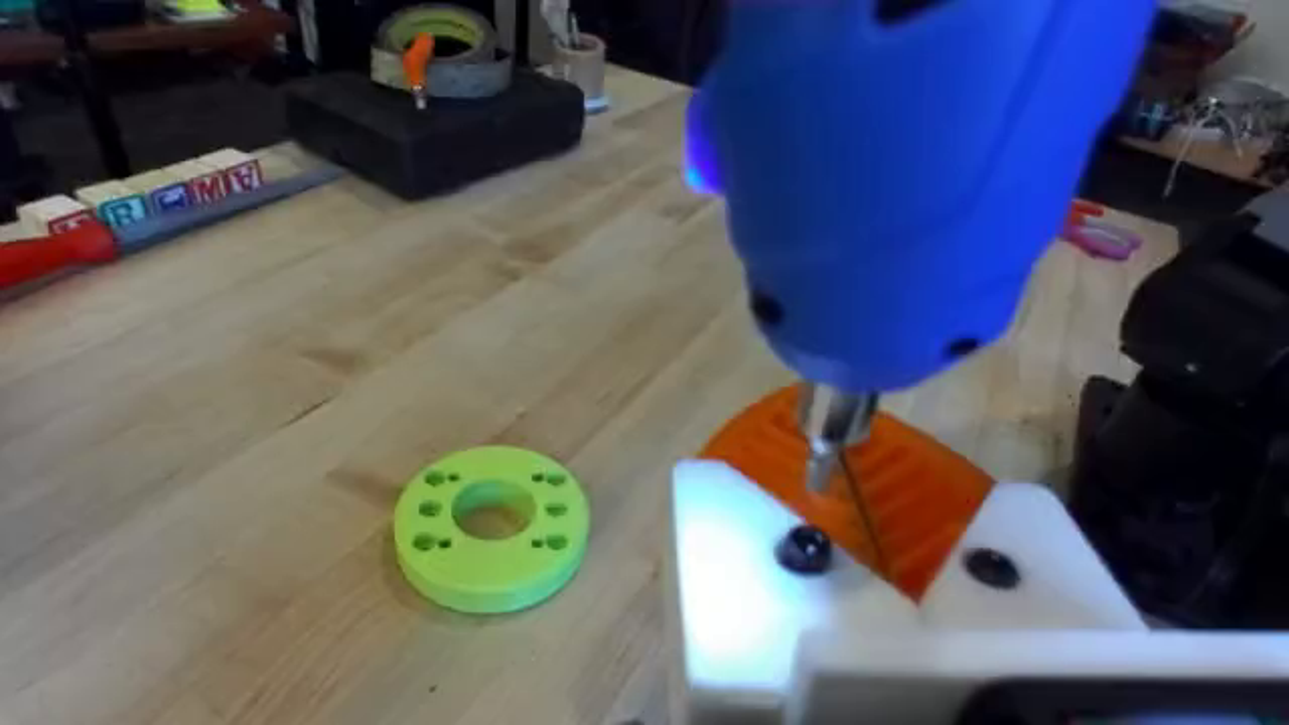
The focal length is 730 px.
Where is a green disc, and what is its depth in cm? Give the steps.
Pixel: (486, 566)
Opposite edges: (396, 536), (588, 522)
Span in pixels = sqrt((588 - 396)^2 + (536 - 522)^2) = 193 px
Physical span ≈ 8.6 cm
Depth = focal length * physical span / span in pixels = 730 * 8.6 / 193 = 32.5 cm
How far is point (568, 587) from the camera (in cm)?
33.4
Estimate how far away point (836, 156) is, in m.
0.080
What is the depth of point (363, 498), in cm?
36.1
